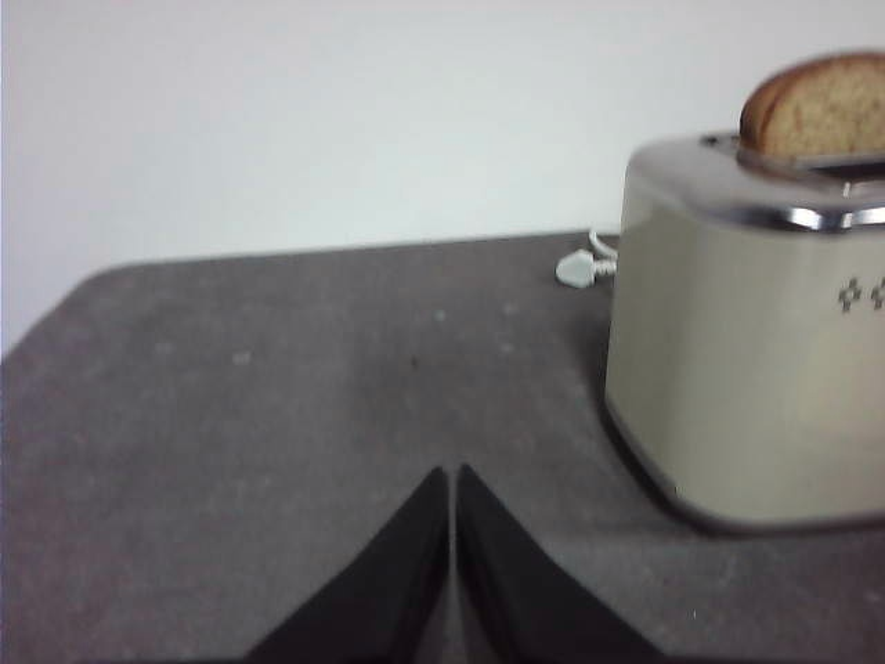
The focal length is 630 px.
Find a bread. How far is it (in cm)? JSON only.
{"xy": [822, 107], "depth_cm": 32.0}
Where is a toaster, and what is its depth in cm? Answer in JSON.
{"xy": [744, 372], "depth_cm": 27.8}
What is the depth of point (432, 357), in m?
0.517
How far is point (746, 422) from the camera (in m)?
0.288
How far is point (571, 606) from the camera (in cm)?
7.5
